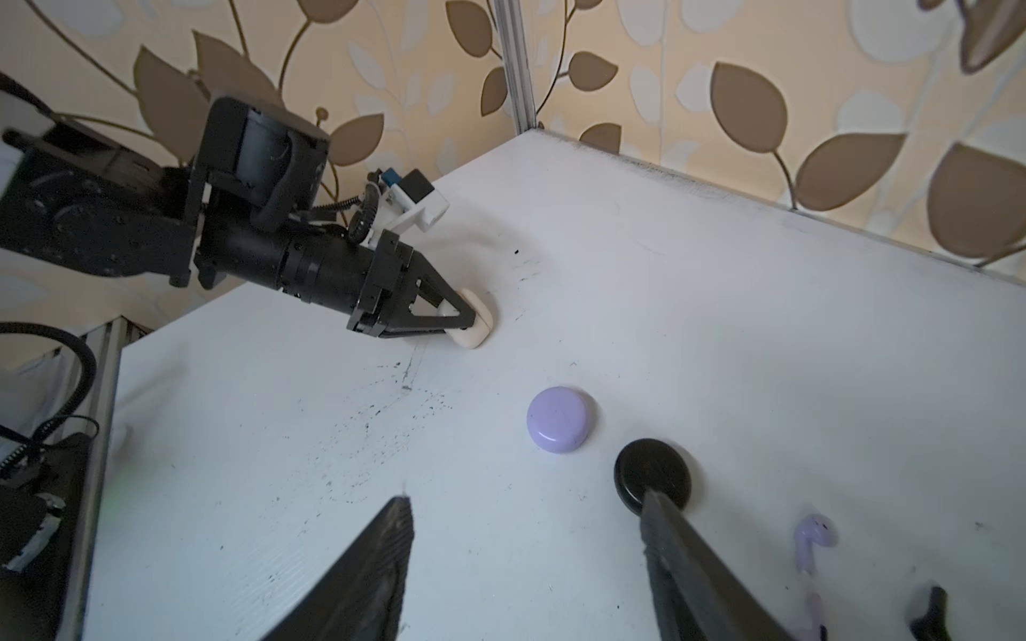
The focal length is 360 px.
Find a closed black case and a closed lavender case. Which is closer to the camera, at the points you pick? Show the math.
Closed black case: pixel (653, 471), depth ≈ 24.0 cm
Closed lavender case: pixel (559, 417), depth ≈ 27.5 cm
Depths: 24.0 < 27.5
Closer: closed black case
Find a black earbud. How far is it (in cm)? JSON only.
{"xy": [933, 610], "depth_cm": 18.2}
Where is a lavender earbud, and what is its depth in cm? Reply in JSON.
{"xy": [810, 540], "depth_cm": 21.4}
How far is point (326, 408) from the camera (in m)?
0.345
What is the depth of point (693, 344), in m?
0.321
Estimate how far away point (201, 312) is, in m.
0.490
